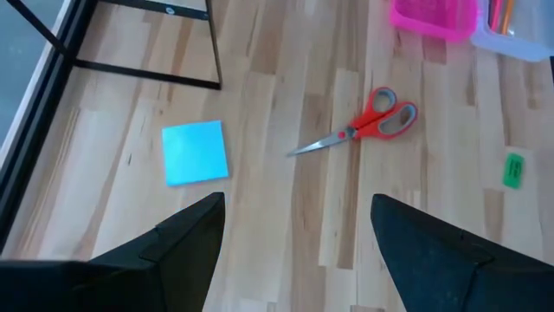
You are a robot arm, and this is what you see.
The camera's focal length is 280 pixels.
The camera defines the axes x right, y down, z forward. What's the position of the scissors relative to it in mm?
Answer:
(155, -58, 401)
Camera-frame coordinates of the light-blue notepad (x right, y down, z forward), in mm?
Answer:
(-109, 0, 363)
